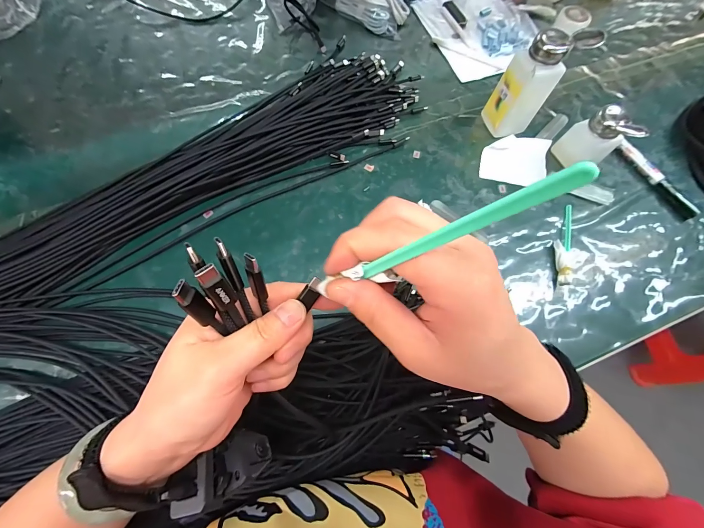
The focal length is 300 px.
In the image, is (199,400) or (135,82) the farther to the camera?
(135,82)

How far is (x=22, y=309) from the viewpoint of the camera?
1.088 feet

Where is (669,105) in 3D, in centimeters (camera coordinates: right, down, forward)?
(52.1, -26.0, 48.9)

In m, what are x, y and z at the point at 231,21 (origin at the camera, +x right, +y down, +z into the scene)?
(-0.214, -0.430, 0.528)

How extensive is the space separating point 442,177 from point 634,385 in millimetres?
1392

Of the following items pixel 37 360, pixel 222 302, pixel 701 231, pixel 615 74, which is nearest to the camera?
pixel 222 302

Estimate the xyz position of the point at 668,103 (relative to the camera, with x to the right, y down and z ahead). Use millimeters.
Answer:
(521, -264, 490)

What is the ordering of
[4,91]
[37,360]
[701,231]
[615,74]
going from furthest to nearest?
[615,74] → [4,91] → [701,231] → [37,360]

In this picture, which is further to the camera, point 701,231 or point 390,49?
point 390,49

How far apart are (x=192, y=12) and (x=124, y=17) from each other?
0.378ft

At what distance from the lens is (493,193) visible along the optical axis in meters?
0.412

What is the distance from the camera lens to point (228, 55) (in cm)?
49.6

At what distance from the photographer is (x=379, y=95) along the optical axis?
45.5cm

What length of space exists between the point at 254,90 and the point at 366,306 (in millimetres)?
476

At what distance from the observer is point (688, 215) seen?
407mm

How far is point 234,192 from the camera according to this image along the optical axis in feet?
1.307

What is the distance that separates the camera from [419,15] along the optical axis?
544 millimetres

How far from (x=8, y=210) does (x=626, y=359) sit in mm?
1754

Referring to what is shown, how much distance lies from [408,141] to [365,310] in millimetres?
377

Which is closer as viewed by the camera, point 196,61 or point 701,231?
point 701,231

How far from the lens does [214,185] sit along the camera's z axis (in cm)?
38.9

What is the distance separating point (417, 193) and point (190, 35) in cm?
47.8

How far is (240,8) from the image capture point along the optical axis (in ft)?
1.768
